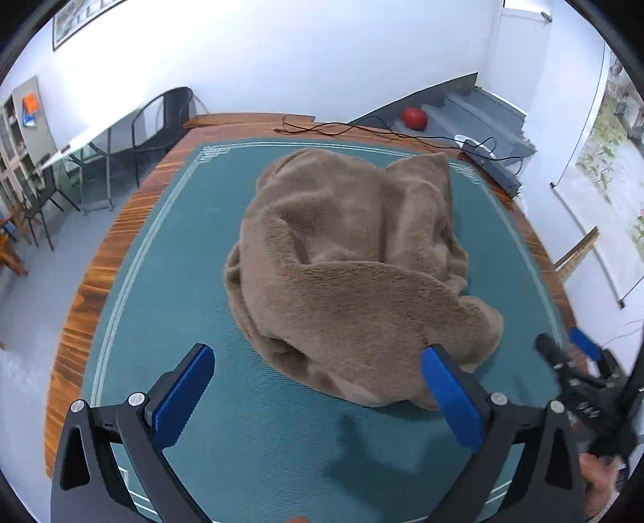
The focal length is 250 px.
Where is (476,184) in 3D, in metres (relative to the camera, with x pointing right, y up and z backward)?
(0.369, 0.206, -0.461)

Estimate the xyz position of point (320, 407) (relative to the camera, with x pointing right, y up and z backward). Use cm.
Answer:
(0.4, -12.5, -20.9)

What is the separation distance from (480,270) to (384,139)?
0.421m

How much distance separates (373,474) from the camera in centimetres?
16.9

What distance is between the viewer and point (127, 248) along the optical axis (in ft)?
1.022

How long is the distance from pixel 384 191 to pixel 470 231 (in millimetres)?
215

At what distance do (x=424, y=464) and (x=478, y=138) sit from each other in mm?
1895

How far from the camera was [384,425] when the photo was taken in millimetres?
199

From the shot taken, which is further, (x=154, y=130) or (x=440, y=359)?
(x=154, y=130)

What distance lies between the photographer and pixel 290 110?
5.426 feet

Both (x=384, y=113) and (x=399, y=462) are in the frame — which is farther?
(x=384, y=113)

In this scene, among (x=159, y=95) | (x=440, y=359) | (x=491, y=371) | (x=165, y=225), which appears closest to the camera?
(x=440, y=359)

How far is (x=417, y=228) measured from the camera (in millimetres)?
221

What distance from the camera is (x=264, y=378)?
223mm

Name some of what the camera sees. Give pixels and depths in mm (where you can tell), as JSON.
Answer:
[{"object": "green table mat", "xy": [169, 281], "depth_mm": 279}, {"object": "brown fleece garment", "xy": [350, 273]}, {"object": "wooden table", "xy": [120, 225], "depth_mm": 343}, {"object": "red ball", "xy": [415, 118], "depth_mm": 1594}]

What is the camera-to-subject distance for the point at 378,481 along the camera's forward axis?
0.164m

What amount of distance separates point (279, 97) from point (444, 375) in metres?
2.055

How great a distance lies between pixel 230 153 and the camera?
1.546ft
